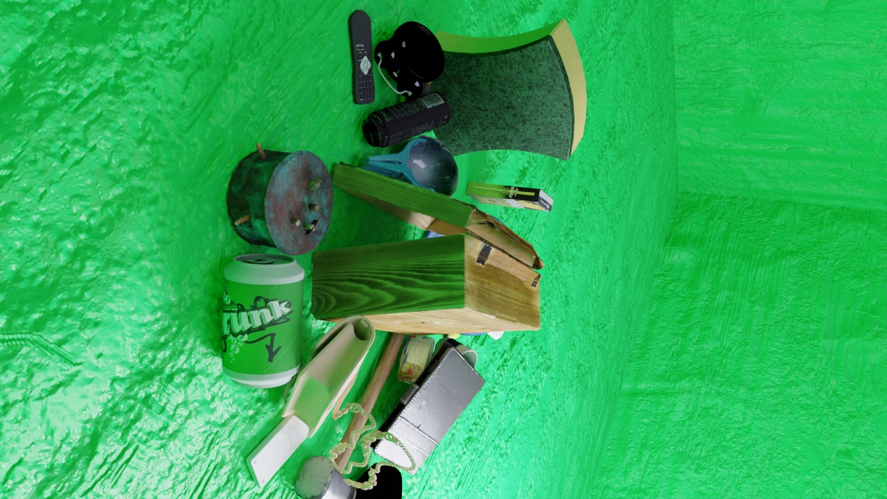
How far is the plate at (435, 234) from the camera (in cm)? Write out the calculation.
Opposite edges: (425, 231), (493, 339)
True size ~ 23.0 cm
Apparent size = sqrt((493 - 425)**2 + (339 - 231)**2) = 128 px
Focal length ~ 640 px
Depth = focal length * true size / apparent size = 640 * 23.0 / 128 = 115.0 cm
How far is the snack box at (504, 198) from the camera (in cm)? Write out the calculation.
Opposite edges: (465, 192), (553, 201)
True size ~ 17.0 cm
Apparent size = sqrt((553 - 465)**2 + (201 - 192)**2) = 88 px
Depth = focal length * true size / apparent size = 640 * 17.0 / 88 = 123.6 cm
